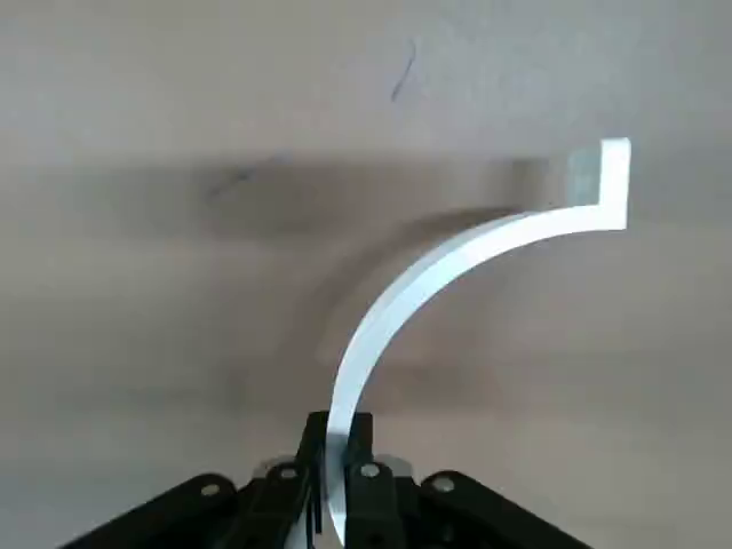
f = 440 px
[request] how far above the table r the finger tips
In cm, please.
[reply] about 5.6 centimetres
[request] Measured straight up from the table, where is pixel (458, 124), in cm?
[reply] about 0.0 centimetres
